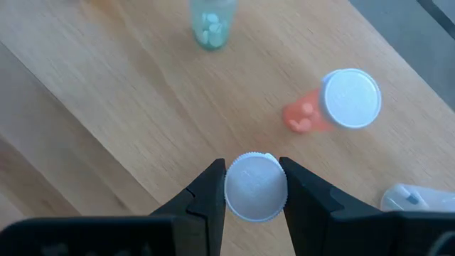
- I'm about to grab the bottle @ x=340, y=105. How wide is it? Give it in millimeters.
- 23 mm
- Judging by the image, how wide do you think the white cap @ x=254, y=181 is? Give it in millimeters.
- 24 mm
